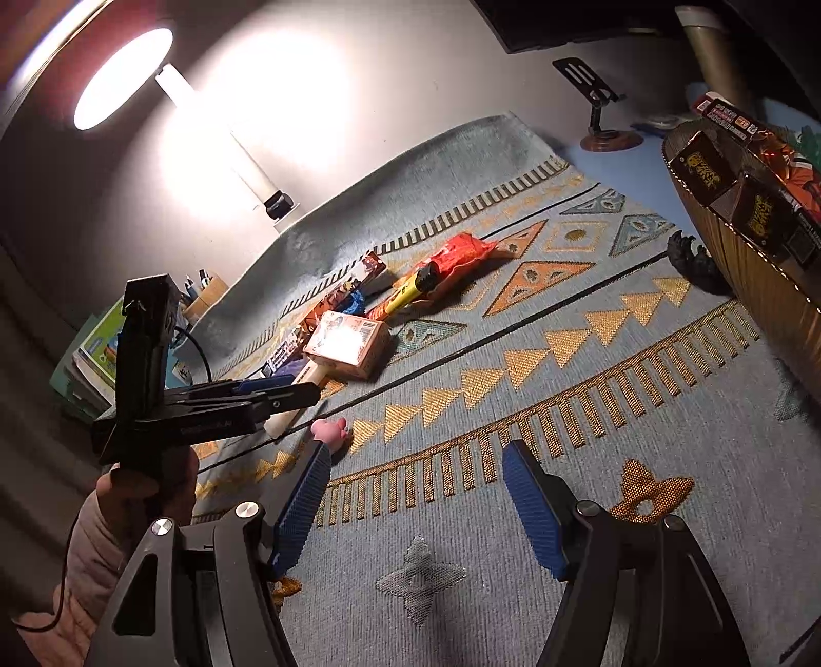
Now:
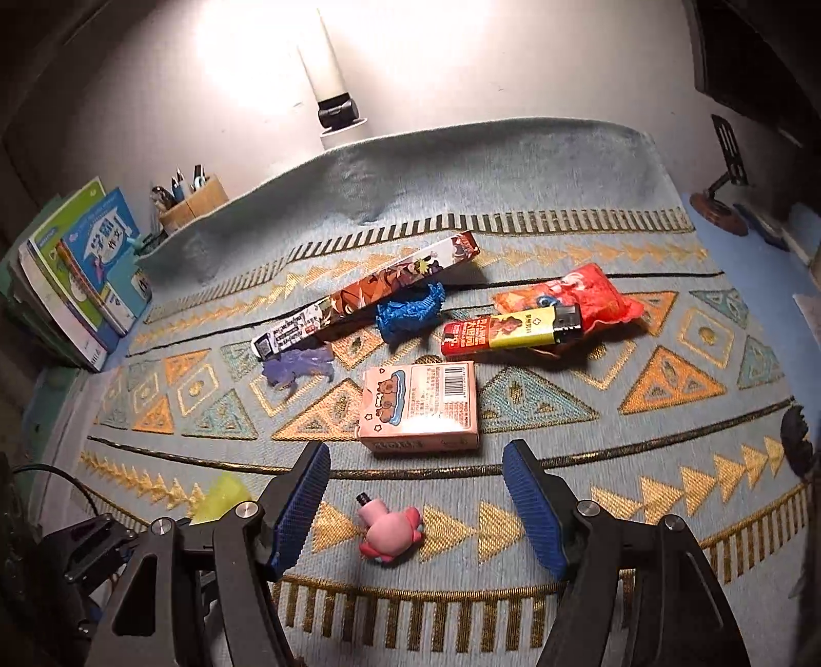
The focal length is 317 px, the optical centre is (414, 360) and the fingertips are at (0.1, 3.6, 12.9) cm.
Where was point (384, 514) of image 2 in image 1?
[323, 425]
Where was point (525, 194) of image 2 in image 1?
[423, 209]
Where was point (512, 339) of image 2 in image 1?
[395, 303]
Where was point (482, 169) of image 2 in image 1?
[387, 205]
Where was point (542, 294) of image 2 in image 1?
[417, 268]
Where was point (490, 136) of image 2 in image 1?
[383, 179]
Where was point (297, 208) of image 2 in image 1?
[276, 280]
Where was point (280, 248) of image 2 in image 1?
[274, 312]
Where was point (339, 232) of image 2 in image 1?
[309, 288]
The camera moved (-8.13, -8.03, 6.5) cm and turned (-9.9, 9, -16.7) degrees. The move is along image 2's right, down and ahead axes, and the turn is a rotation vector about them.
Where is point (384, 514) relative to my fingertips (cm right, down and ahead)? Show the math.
Match in image 1: (323, 425)
Lens distortion: small
Without the rotation = (323, 425) rotated by (9.9, -9, 16.7) degrees = (260, 335)
Disparity in y = 335 - 514 = -179 px
Pixels from centre = 335 - 360 = -25 px
Depth = (focal length × move down - pixels from centre × move ahead) / disparity = (317 × (-8.03) - (-25) × 6.5) / (-179) = (-2545.51 - (-162.5)) / (-179) = -2383.01 / (-179) = 13.3 cm
Right of the camera ≈ -1.4 cm
Down from the camera ≈ 7.0 cm
From the fingertips = (right, down, depth) - fingertips = (-1.4, 7.0, 13.3) - (0.1, 3.6, 12.9) = (-1.5, 3.4, 0.4) cm
Between the fingers? no
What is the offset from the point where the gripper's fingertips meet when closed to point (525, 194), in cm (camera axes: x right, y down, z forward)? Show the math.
Match in image 1: (423, 209)
Lens distortion: too large to triangulate
Estimated depth ≈ 24.7 cm
Right of the camera ≈ 10.1 cm
Down from the camera ≈ -15.1 cm
From the fingertips = (right, down, depth) - fingertips = (10.1, -15.1, 24.7) - (0.1, 3.6, 12.9) = (10.0, -18.7, 11.8) cm
Between the fingers? no
